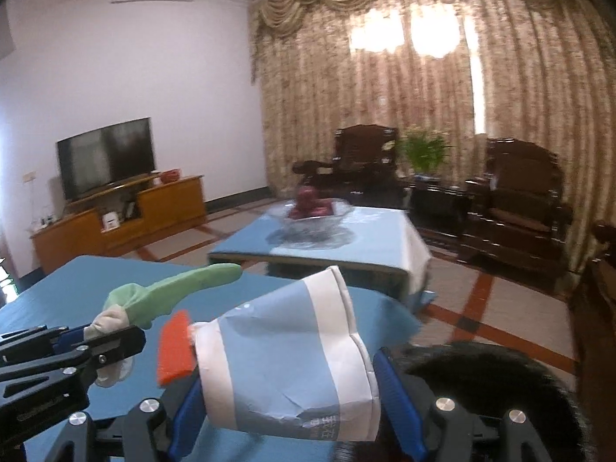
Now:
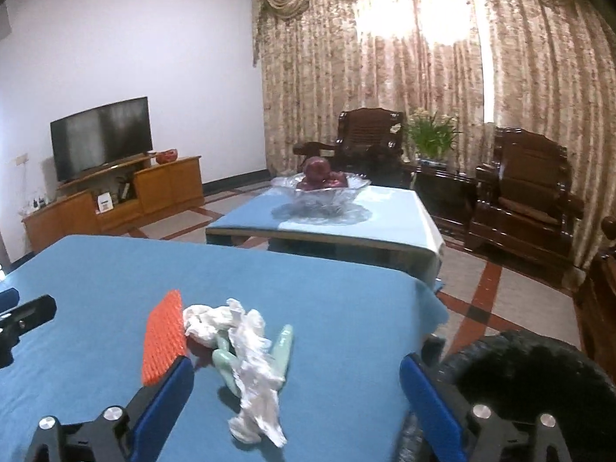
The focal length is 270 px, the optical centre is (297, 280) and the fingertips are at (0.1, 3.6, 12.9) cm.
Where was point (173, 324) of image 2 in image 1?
[183, 338]
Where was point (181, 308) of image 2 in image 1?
[189, 325]
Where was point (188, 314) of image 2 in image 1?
[194, 329]
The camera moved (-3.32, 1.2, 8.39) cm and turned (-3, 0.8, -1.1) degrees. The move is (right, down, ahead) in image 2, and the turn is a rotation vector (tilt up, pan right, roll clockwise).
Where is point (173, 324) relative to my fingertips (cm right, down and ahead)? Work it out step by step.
Match in image 1: (183, 338)
Lens distortion: small
With the camera's turn undone = (183, 338) rotated by (3, -0.8, 1.1) degrees = (179, 321)
Parallax in x = 179 − 173 = 6 px, too small to triangulate
Depth ≈ 28.4 cm
Right of the camera ≈ -14.3 cm
Down from the camera ≈ 5.1 cm
Offset = (right, down, depth) − fingertips = (-14.3, 5.1, 28.4) − (0.1, 3.6, 12.9) = (-14.4, 1.5, 15.5) cm
Between the fingers? no
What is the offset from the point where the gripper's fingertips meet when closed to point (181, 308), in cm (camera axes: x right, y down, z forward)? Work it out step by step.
Match in image 1: (189, 325)
Lens distortion: small
With the camera's turn undone = (189, 325) rotated by (3, -0.8, 1.1) degrees = (185, 309)
Parallax in x = 185 − 181 = 4 px, too small to triangulate
Depth ≈ 31.0 cm
Right of the camera ≈ -14.3 cm
Down from the camera ≈ 3.5 cm
Offset = (right, down, depth) − fingertips = (-14.3, 3.5, 31.0) − (0.1, 3.6, 12.9) = (-14.4, -0.1, 18.1) cm
Between the fingers? no
